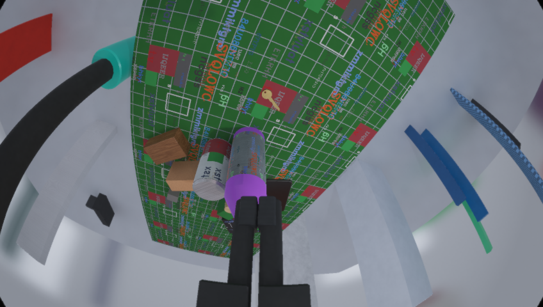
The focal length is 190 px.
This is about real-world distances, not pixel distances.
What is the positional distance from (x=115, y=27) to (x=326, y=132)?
139.7 cm

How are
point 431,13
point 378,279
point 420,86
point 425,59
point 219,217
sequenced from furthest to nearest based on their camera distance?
point 420,86 > point 378,279 > point 219,217 > point 425,59 > point 431,13

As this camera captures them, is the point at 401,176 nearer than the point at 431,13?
No

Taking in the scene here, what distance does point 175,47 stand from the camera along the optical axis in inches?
10.49

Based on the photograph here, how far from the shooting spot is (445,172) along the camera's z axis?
952 mm

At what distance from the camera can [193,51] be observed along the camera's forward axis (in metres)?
0.276

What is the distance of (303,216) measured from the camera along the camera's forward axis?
2.127 m

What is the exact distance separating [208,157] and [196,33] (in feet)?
0.745

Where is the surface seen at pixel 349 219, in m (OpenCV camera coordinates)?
(0.669, 0.560, 1.470)

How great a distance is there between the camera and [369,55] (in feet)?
0.948

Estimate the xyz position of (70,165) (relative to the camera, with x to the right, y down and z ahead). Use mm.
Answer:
(-1394, 82, 796)

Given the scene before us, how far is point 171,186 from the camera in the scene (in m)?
0.407

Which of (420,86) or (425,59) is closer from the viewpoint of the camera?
(425,59)

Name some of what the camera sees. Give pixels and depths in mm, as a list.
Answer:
- can (212, 170): 329 mm
- block (168, 146): 364 mm
- key (268, 96): 342 mm
- phone (279, 190): 520 mm
- bottle (246, 167): 302 mm
- box (182, 175): 405 mm

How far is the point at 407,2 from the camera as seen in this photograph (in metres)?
0.208

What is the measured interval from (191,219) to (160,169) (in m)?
0.269

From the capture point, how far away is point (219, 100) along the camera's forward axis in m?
0.344

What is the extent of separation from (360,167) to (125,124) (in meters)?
2.025
